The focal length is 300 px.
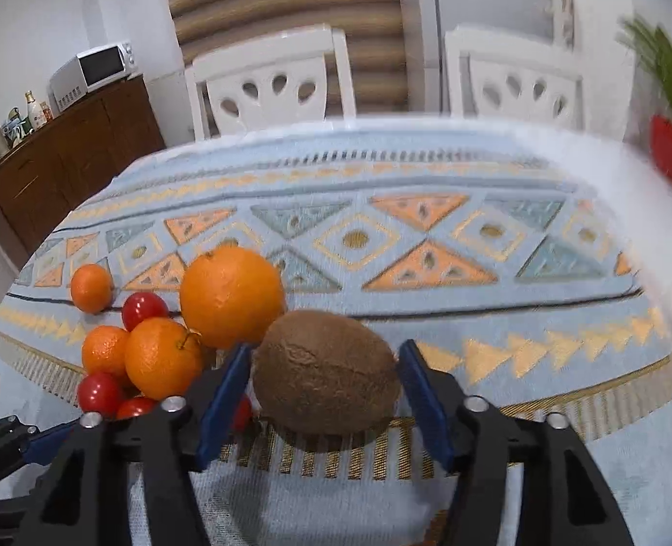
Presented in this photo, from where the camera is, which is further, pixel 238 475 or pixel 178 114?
pixel 178 114

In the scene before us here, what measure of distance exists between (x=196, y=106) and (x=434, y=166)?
57.0 centimetres

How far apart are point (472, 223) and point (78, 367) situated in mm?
318

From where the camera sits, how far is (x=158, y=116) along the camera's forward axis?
1.499 meters

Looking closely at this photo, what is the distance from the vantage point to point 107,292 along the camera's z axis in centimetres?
19.1

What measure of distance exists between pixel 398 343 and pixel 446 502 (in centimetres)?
8.7

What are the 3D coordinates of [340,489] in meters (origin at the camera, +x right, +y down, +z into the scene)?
(0.003, 0.093, 0.105)

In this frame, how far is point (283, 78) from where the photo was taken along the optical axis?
1.796ft

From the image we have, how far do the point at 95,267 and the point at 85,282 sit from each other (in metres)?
0.017

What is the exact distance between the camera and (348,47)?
1.276 meters

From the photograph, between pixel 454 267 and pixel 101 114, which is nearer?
pixel 454 267

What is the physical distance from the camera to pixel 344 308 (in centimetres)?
17.3

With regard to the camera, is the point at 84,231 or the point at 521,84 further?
the point at 521,84

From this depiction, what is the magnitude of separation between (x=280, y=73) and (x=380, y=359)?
628 millimetres

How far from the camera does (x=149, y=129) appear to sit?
1.351 meters

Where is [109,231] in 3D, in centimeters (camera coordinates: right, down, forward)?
(-26.6, -4.9, 27.6)

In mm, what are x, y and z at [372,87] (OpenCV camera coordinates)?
(212, -1035, 1433)

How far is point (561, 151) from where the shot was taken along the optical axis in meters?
0.322

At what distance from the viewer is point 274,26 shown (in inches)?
46.74

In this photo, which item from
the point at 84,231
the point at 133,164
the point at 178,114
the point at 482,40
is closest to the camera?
the point at 84,231

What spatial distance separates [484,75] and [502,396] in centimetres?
58.7

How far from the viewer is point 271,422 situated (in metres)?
0.131

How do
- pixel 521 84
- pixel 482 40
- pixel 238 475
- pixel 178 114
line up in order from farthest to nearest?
pixel 178 114, pixel 521 84, pixel 482 40, pixel 238 475
